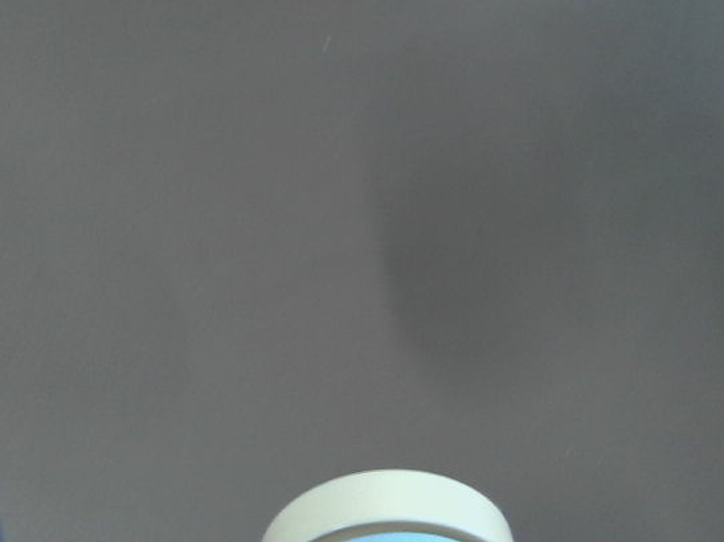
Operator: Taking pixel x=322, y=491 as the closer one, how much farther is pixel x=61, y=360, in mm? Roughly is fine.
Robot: 106 mm.
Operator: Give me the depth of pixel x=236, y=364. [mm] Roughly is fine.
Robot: 239 mm.
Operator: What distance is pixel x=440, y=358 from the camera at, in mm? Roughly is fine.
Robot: 249 mm.
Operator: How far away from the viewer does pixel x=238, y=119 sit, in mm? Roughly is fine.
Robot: 240 mm.
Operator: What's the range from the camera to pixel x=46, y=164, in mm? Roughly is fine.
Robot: 231 mm.
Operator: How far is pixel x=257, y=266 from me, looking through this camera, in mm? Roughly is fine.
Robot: 240 mm.
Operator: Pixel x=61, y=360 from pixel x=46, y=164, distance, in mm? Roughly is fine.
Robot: 75 mm.
